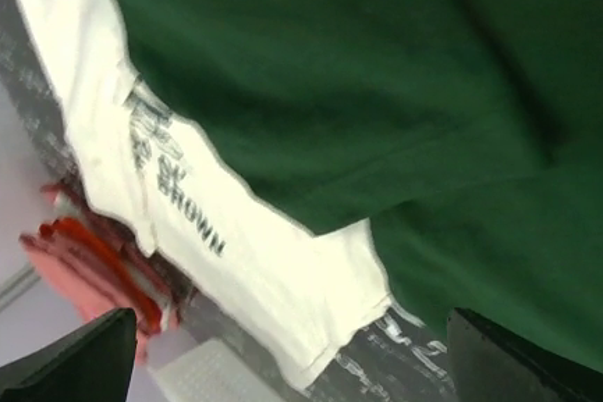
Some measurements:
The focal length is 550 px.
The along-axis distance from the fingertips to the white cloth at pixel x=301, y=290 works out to 6 in.
